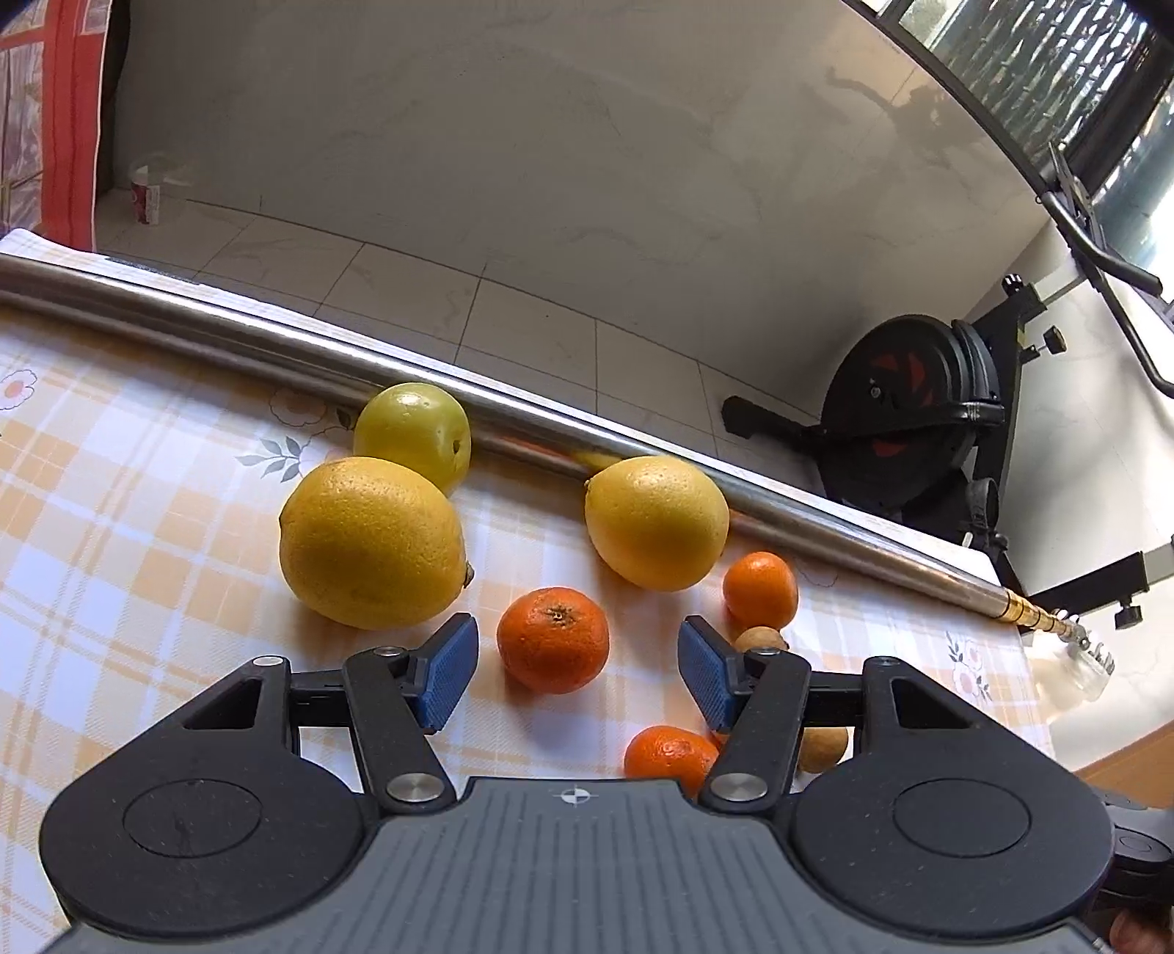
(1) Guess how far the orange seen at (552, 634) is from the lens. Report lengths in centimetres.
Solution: 17.8 centimetres.
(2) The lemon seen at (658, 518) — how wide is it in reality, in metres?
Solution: 0.059 metres.
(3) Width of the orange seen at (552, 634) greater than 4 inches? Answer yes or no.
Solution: No.
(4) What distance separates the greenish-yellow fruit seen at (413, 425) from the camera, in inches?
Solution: 7.5 inches.
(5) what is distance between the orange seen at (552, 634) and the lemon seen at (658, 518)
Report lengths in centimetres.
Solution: 6.4 centimetres.
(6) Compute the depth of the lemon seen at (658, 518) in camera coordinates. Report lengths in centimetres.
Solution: 21.2 centimetres.
